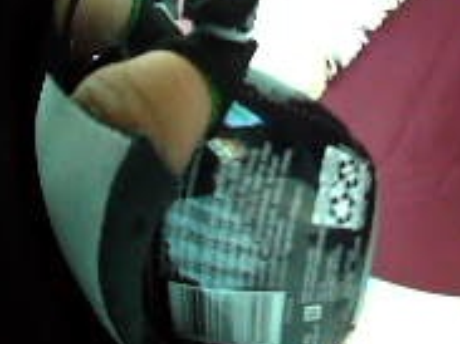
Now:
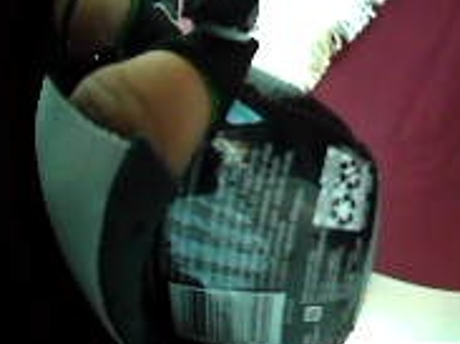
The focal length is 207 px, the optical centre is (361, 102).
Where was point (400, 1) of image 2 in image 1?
[394, 23]
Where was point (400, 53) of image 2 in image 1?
[394, 76]
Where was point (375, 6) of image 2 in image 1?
[368, 32]
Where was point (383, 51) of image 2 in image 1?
[377, 73]
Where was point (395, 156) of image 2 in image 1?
[391, 173]
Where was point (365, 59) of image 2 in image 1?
[360, 81]
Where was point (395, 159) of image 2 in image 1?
[391, 175]
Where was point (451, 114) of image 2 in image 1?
[443, 135]
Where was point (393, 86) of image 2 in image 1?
[387, 107]
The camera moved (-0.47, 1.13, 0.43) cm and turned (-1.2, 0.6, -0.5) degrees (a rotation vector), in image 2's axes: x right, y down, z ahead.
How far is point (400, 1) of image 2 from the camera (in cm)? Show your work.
Same point in image 1: (394, 23)
Lens distortion: too large to triangulate
Depth by eye ~ 11.6 cm
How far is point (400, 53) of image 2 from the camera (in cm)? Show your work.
Same point in image 1: (394, 76)
Lens distortion: small
Without the rotation = (394, 76) rotated by (1.2, -0.6, 0.5) degrees = (392, 72)
Disparity in y = 72 - 53 = 19 px
Pixels from centre = 72 - 102 = -30 px
Depth = (focal length * move down - pixels from centre * move ahead) / disparity = (207 * 1.13 - (-30) * 0.43) / 19 = (233.91 - (-12.9)) / 19 = 246.81 / 19 = 13.0 cm
